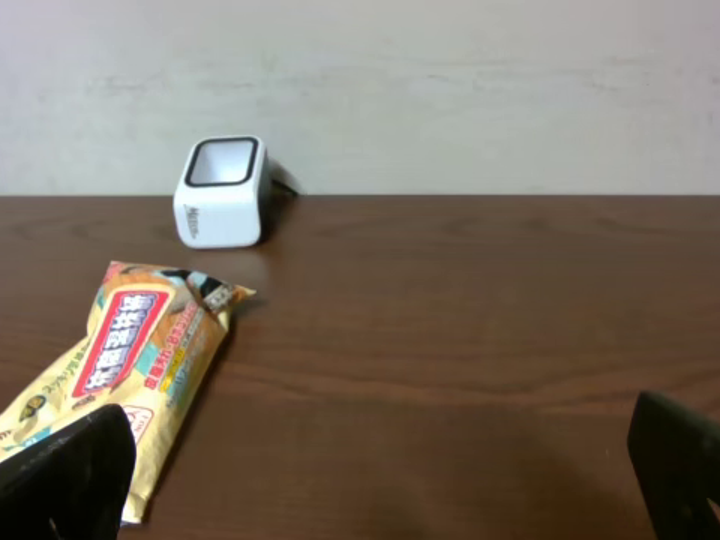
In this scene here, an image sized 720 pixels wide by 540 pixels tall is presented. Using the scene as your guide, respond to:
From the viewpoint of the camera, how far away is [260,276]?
0.468m

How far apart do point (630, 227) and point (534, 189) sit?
4.86 inches

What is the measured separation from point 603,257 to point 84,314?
1.572ft

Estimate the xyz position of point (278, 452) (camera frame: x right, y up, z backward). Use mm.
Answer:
(-49, -110, -294)

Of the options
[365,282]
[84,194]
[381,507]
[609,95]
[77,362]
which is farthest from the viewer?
[84,194]

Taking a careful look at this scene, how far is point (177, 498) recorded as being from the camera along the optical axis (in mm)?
273

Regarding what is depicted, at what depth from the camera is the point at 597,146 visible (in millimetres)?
547

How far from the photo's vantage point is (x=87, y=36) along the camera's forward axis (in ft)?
1.872

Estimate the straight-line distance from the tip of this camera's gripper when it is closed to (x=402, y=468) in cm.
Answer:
20.1

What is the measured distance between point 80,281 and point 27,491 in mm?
479

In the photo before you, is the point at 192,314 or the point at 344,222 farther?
the point at 344,222

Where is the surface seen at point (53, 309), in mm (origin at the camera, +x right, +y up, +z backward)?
(-278, -36, -446)

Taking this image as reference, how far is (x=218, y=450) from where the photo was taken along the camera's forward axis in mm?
299

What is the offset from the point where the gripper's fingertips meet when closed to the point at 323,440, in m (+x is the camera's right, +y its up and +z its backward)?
(-0.025, -0.070, -0.204)

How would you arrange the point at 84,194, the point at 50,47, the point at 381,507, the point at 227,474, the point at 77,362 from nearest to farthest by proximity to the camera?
the point at 381,507, the point at 227,474, the point at 77,362, the point at 50,47, the point at 84,194

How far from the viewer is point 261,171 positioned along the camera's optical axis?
523 millimetres

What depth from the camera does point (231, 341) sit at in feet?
1.273

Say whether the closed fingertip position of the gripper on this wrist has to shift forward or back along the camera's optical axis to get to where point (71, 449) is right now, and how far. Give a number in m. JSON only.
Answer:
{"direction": "back", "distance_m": 0.017}

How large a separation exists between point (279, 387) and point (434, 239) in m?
0.242

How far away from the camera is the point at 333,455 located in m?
0.290

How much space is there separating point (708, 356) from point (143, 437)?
0.373 m

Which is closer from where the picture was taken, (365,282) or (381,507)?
(381,507)

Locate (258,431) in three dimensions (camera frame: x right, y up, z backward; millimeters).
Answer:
(-64, -102, -309)

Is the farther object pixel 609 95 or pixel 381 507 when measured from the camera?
pixel 609 95

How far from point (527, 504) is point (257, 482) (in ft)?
0.488

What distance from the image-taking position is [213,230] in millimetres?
509

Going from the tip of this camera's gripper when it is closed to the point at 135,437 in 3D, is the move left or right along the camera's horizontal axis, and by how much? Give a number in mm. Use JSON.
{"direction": "left", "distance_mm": 128}
